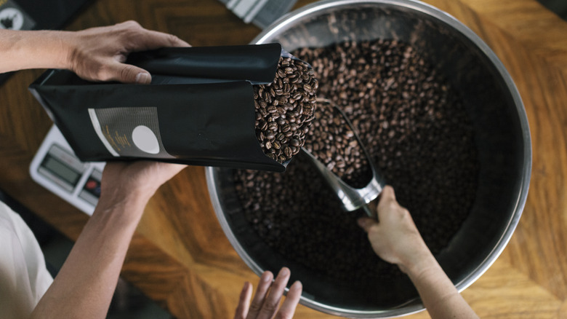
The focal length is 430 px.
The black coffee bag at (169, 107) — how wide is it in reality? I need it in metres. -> 0.136 metres.
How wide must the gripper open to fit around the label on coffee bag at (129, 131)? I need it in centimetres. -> 6.5 centimetres.
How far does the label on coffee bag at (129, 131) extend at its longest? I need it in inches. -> 4.6 inches.
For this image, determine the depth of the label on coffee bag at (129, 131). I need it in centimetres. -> 53.3 centimetres.
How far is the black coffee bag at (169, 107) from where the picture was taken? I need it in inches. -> 19.6 inches.
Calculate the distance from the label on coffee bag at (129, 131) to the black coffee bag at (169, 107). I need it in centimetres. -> 7.2 centimetres.
